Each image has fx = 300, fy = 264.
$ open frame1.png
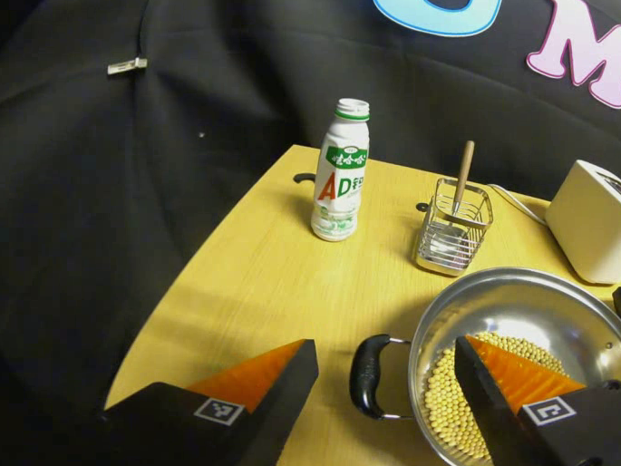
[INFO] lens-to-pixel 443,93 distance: 528 millimeters
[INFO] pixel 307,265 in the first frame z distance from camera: 347 millimeters
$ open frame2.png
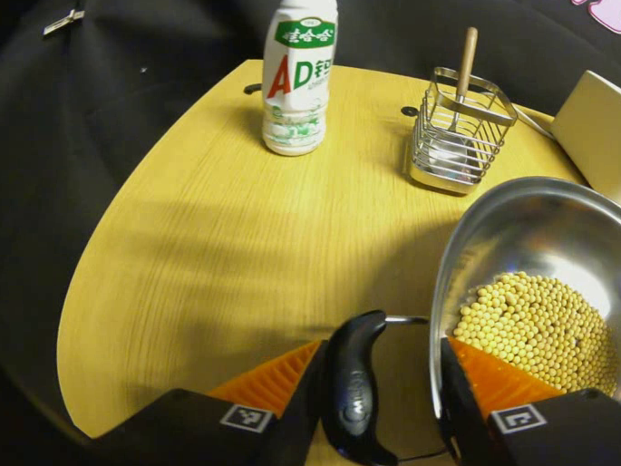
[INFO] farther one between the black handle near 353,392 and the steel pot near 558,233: the steel pot
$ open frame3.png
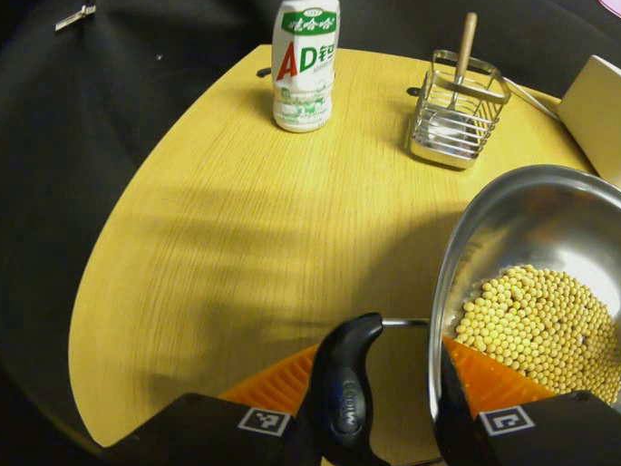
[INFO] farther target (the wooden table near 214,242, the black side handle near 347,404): the wooden table
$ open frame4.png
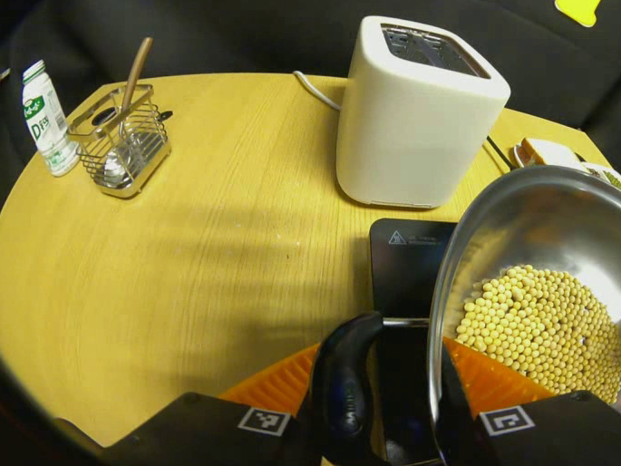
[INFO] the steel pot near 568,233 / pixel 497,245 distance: 74 millimeters
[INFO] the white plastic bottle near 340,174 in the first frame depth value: 318 millimeters
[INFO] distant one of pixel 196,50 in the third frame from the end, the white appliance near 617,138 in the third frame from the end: pixel 196,50 in the third frame from the end
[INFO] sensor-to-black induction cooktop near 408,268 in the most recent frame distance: 211 millimeters
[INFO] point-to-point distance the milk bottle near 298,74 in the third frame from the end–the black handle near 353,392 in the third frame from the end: 227 millimeters
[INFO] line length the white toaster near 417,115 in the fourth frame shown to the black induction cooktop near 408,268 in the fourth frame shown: 133 millimeters
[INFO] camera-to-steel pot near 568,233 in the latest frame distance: 167 millimeters
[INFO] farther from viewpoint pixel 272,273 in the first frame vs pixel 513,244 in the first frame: pixel 513,244 in the first frame
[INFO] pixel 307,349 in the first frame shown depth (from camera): 146 millimeters
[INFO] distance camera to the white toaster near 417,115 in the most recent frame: 192 millimeters
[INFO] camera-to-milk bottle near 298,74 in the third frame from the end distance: 195 millimeters
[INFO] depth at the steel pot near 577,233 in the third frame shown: 164 millimeters
